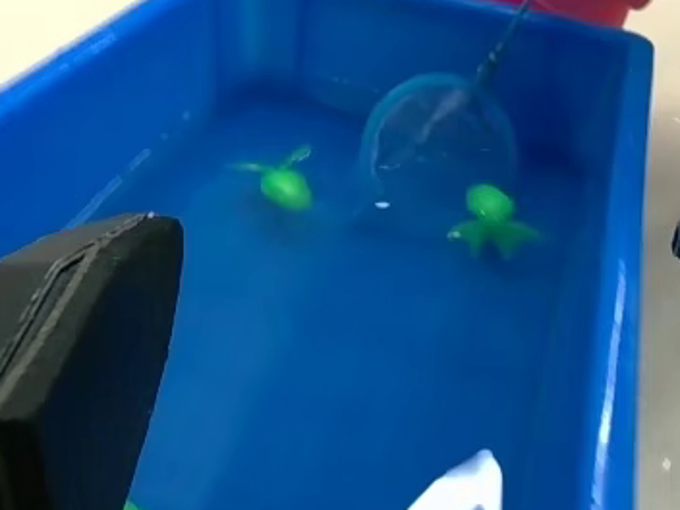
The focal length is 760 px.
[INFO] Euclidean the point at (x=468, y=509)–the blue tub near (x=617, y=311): 0.068 m
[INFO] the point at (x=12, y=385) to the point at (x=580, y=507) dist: 0.119 m
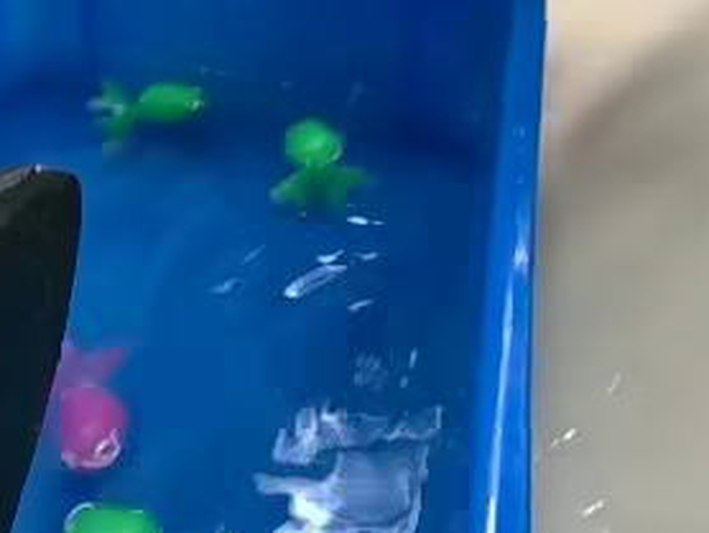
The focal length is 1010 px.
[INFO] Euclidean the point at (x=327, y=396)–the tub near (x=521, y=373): 0.080 m
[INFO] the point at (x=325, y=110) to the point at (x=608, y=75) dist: 0.150 m
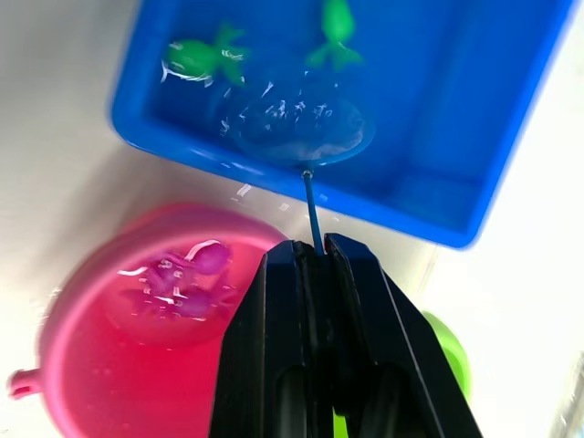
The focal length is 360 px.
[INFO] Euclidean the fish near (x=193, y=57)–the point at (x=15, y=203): 0.116 m
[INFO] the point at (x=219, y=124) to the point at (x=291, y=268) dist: 0.130 m
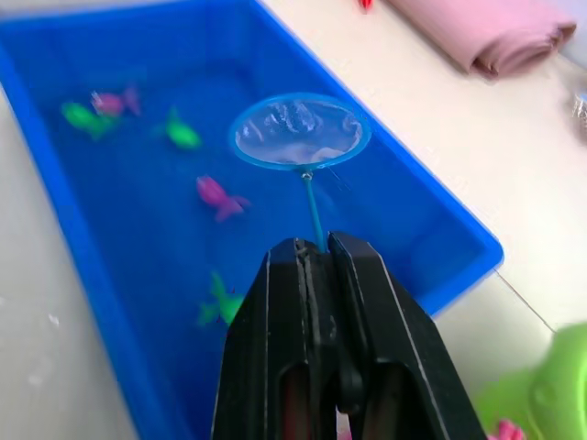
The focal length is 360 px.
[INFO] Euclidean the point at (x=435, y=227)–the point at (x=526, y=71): 0.390 m
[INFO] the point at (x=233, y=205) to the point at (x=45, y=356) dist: 0.137 m
